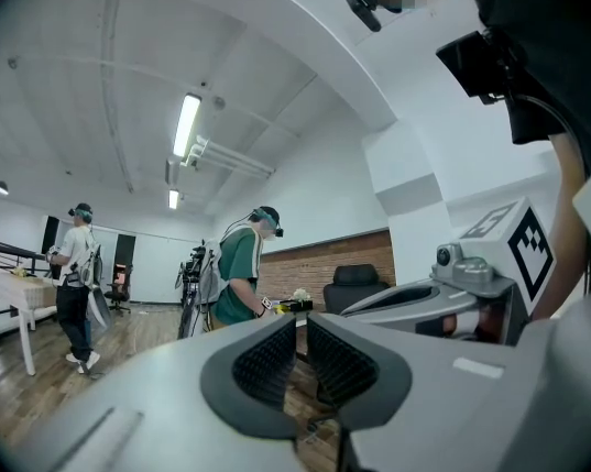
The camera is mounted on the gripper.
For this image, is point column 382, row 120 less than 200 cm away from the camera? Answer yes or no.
yes
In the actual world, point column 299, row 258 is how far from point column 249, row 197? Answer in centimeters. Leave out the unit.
189.6
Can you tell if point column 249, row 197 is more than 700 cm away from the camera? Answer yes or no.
no
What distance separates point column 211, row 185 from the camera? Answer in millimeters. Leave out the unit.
3706
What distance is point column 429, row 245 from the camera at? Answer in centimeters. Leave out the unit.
89.0
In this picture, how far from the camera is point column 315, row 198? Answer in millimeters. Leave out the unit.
1854
